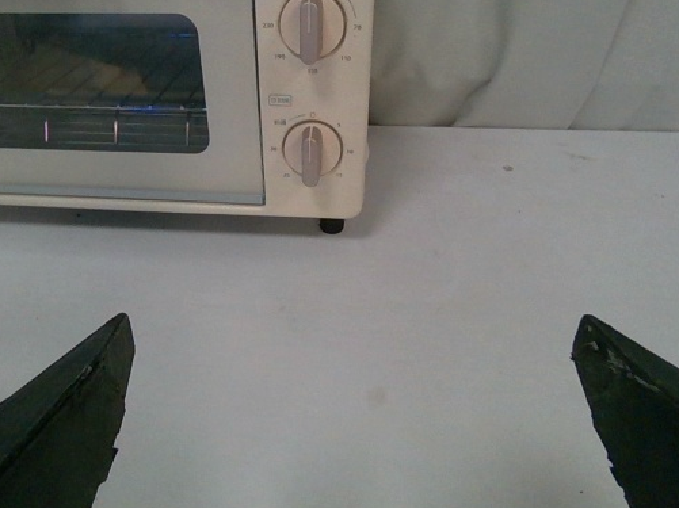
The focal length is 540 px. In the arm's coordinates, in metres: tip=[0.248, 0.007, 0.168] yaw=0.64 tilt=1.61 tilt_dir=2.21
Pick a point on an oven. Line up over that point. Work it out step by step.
Oven: at (69, 180)
Where the gripper would land: below the picture
Offset right in the picture ≈ -0.168 m
Offset up in the picture ≈ 0.252 m
Picture right, in the arm's axes = (cos(yaw), sin(yaw)) = (cos(0.64), sin(0.64)) = (0.802, 0.597)
Picture up, in the arm's axes = (-sin(yaw), cos(yaw)) = (-0.597, 0.802)
Move = offset right * picture right + offset up * picture up = -0.168 * (0.802, 0.597) + 0.252 * (-0.597, 0.802) = (-0.285, 0.102) m
Goal = tip + move = (0.248, 0.007) + (-0.285, 0.102) = (-0.037, 0.109) m
Length of the move = sqrt((-0.285)^2 + 0.102^2) = 0.303 m
Lined up before moving (within 0.02 m)? 0.303 >= 0.02, so no
